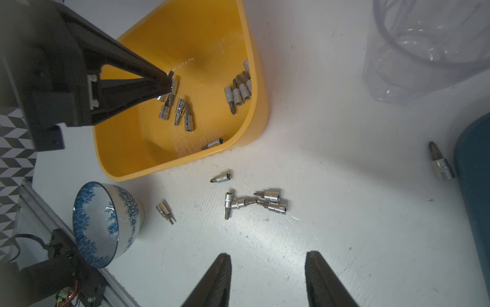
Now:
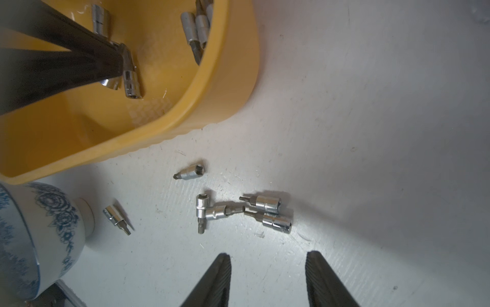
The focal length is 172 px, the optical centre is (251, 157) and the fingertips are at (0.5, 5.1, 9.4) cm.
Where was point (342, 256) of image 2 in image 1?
[318, 230]
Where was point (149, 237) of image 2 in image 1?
[186, 226]
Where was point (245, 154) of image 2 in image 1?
[257, 165]
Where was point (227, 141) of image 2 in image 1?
[247, 158]
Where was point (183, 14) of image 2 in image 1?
[226, 87]
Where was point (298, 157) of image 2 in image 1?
[290, 167]
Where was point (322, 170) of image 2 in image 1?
[304, 174]
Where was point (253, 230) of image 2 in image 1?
[262, 215]
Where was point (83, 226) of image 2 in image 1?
[140, 218]
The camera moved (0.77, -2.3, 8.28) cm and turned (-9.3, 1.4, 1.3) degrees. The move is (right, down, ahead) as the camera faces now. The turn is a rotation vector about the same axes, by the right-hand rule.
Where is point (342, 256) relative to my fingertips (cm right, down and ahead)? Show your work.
In image 1: (318, 230)
Lens distortion: small
Corrected for the turn = (318, 230) rotated by (9.3, -1.4, -1.3) degrees = (311, 197)
Shift in y = 197 - 256 = -59 px
Pixels from centre = 197 - 157 = 40 px
Depth = (focal length * move down - pixels from centre * move ahead) / shift = (172 * (-2.3) - 40 * 8.28) / (-59) = (-395.6 - 331.2) / (-59) = -726.8 / (-59) = 12.3 cm
Right of the camera ≈ 6.5 cm
Down from the camera ≈ 6.6 cm
From the fingertips = (right, down, depth) - fingertips = (6.5, 6.6, 12.3) - (0.5, 5.1, 9.4) = (6.0, 1.5, 2.9) cm
Would closing now pinch that exact spot? no
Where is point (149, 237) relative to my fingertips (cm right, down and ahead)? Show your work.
In image 1: (186, 226)
Lens distortion: small
Corrected for the turn = (186, 226) rotated by (9.3, -1.4, -1.3) degrees = (186, 197)
Shift in y = 197 - 237 = -40 px
Pixels from centre = 197 - 157 = 40 px
Depth = (focal length * move down - pixels from centre * move ahead) / shift = (172 * (-2.3) - 40 * 8.28) / (-40) = (-395.6 - 331.2) / (-40) = -726.8 / (-40) = 18.2 cm
Right of the camera ≈ -10.9 cm
Down from the camera ≈ 7.9 cm
From the fingertips = (right, down, depth) - fingertips = (-10.9, 7.9, 18.2) - (0.5, 5.1, 9.4) = (-11.4, 2.8, 8.8) cm
Would closing now pinch that exact spot? no
